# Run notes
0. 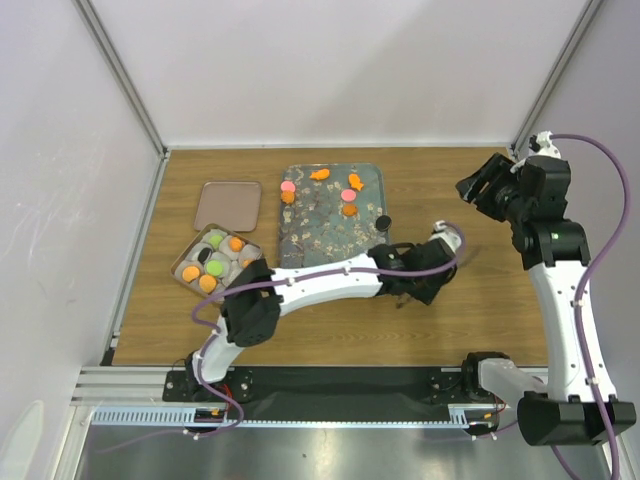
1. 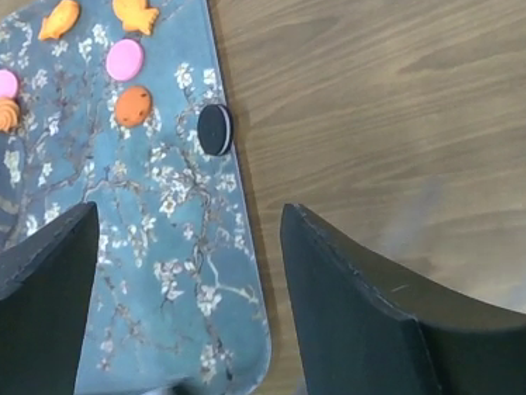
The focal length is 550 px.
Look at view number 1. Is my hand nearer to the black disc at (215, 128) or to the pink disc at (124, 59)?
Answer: black disc
